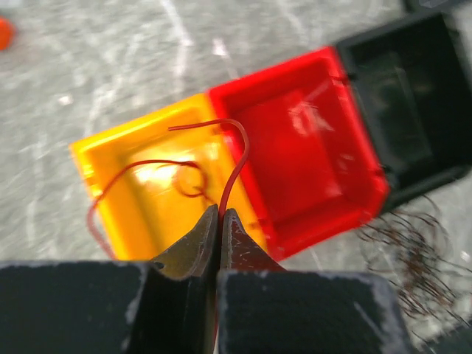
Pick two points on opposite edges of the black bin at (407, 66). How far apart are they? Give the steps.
Physical span: about 17.3 cm
Edge pixels: (393, 22), (439, 185)
Span in pixels = sqrt((439 - 393)^2 + (185 - 22)^2) = 169 px
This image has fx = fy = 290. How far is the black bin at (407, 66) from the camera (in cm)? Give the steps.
Depth = focal length * physical span / span in pixels = 290 * 17.3 / 169 = 29.7 cm
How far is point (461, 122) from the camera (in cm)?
29.2
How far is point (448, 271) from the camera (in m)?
0.350
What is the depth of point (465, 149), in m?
0.299
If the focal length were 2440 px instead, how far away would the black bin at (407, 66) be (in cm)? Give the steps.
Depth = focal length * physical span / span in pixels = 2440 * 17.3 / 169 = 249.8 cm
